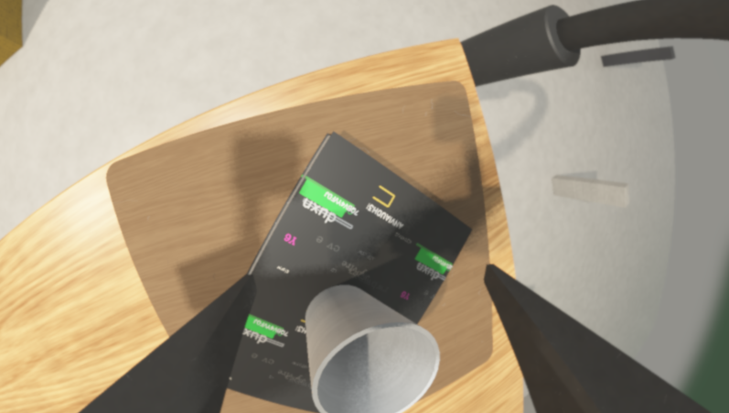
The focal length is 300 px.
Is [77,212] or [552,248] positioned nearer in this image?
[77,212]

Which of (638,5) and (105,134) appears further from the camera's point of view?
(105,134)

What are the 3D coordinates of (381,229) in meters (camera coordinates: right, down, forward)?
(0.014, 0.018, 0.242)

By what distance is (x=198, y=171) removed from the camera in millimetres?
203

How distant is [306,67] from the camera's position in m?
0.88

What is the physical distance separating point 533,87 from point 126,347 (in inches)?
63.98

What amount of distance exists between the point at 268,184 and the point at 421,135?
0.455ft

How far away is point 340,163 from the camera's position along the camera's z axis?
0.22 m

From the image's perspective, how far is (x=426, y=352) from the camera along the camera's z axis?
0.18m

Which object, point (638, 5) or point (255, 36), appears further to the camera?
point (255, 36)

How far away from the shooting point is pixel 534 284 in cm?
144.6

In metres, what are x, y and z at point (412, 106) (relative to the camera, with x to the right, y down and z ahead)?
(0.043, -0.088, 0.256)

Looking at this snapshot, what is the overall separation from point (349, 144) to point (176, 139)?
132 millimetres

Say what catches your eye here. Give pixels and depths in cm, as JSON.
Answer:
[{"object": "book", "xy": [334, 247], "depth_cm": 23.0}, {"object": "cup", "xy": [369, 361], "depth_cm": 22.1}]

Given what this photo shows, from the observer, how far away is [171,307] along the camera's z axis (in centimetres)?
20.8

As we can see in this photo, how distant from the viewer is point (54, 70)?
21.68 inches

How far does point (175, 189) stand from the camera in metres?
0.20

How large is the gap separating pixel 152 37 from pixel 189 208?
0.88 meters
